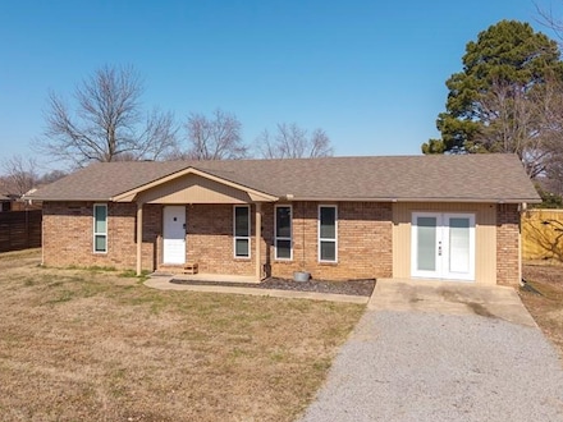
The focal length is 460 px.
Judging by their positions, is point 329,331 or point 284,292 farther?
point 284,292

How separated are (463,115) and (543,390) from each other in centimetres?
2810

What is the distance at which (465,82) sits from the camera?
102 feet

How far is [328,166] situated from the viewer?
1652 centimetres

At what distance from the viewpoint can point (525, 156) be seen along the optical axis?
27661 millimetres

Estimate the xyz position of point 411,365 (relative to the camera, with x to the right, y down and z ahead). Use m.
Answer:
(1.92, 2.31, 7.34)

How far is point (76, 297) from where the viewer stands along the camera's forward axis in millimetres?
11592

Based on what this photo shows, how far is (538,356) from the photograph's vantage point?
25.9ft

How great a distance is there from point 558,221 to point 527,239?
1274mm

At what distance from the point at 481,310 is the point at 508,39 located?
25.4m

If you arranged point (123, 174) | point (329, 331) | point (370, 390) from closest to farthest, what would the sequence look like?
point (370, 390), point (329, 331), point (123, 174)

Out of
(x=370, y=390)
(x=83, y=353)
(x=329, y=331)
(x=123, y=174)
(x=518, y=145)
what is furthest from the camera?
(x=518, y=145)

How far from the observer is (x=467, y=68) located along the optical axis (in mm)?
32323

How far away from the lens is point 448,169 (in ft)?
49.6

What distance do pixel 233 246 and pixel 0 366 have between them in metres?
8.38

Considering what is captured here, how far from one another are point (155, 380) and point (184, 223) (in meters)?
8.83

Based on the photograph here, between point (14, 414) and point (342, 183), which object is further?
point (342, 183)

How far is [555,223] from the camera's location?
18.5m

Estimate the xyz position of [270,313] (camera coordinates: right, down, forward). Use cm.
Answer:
(-26, 223, 1020)

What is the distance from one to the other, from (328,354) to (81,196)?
11092 mm

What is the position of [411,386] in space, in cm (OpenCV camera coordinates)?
(170, 234, 651)

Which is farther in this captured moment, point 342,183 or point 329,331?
point 342,183

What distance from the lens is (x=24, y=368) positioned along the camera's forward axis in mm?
6699
